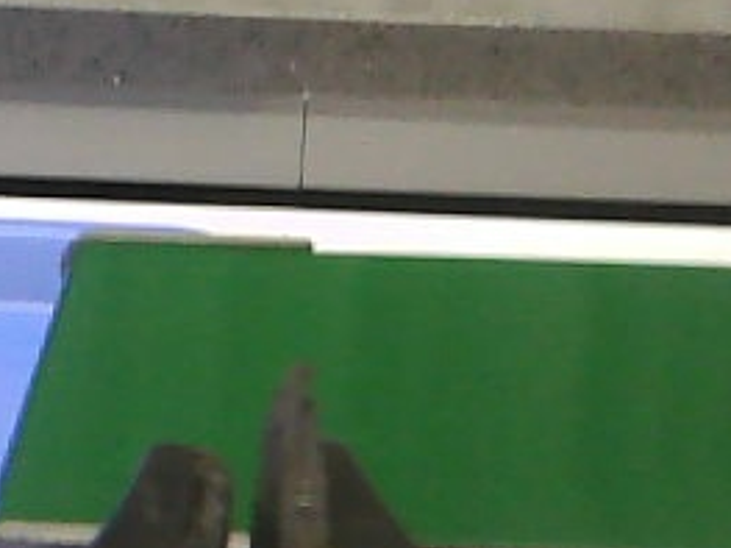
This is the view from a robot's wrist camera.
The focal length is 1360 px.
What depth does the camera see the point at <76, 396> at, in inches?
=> 14.0 inches.
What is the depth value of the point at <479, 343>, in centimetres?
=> 39.7 centimetres.
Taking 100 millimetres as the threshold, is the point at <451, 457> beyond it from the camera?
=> Yes.
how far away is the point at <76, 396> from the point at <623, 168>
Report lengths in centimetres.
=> 34.6 centimetres.
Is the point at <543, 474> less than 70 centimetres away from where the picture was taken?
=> Yes.
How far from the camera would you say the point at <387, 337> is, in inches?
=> 15.6 inches.
